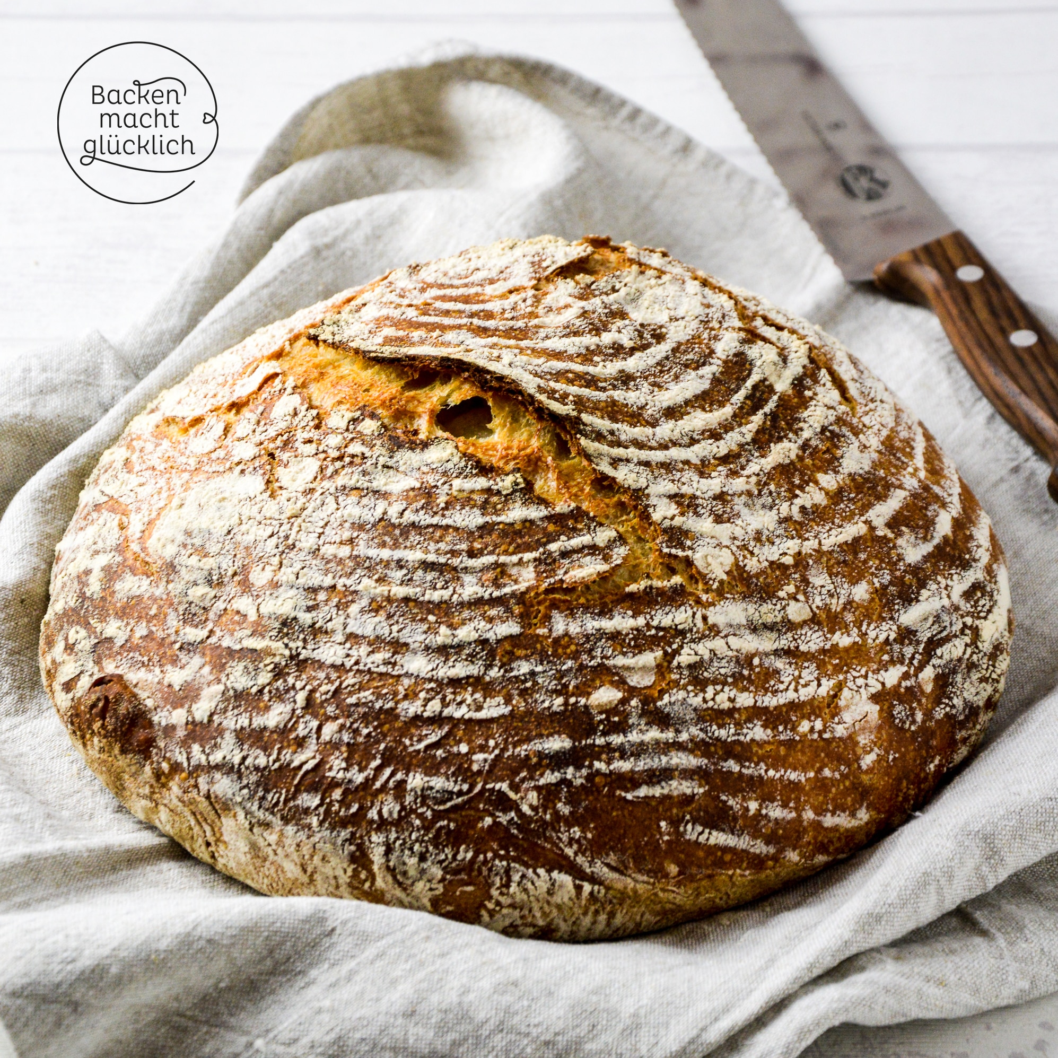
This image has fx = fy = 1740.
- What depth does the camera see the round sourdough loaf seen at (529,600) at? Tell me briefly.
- Close to 454 millimetres.
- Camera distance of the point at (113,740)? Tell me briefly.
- The camera is 468 millimetres from the point at (113,740).
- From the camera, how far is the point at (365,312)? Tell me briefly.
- Maybe 511 millimetres.
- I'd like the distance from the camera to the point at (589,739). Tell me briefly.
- It's roughly 446 millimetres from the lens.
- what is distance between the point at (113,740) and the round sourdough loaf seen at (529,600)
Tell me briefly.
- Approximately 119 millimetres.
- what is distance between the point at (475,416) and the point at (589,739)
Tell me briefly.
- I'd say 100 millimetres.
